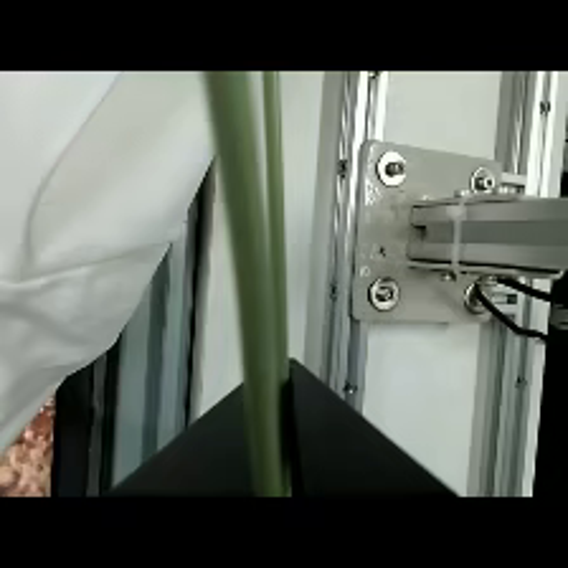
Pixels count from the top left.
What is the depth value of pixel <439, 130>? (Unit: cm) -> 36.5
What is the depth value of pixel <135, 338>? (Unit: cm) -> 31.4
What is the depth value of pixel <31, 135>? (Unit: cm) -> 26.7
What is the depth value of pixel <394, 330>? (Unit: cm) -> 36.9
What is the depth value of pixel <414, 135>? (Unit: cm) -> 35.6
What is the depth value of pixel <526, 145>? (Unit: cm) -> 39.4
